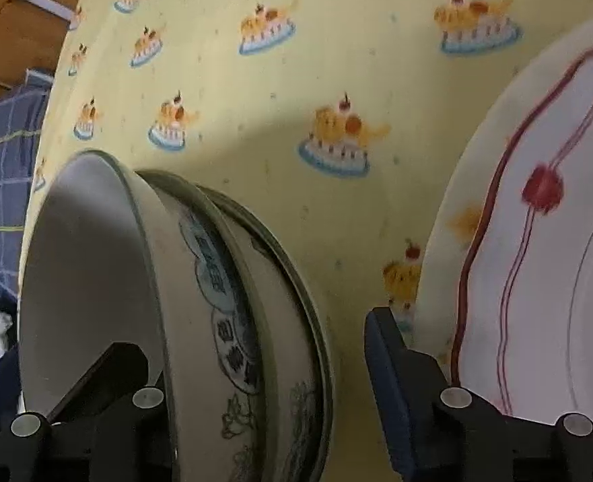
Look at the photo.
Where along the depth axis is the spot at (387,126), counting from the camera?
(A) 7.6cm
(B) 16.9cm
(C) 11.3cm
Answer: B
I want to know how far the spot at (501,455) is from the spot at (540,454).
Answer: 1.3cm
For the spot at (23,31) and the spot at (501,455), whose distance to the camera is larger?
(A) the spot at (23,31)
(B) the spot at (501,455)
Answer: A
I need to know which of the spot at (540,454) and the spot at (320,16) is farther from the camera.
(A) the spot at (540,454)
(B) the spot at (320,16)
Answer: B
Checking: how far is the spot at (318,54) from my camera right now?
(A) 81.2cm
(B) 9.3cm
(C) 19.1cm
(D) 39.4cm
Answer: C
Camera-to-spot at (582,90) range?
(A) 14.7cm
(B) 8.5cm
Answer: B
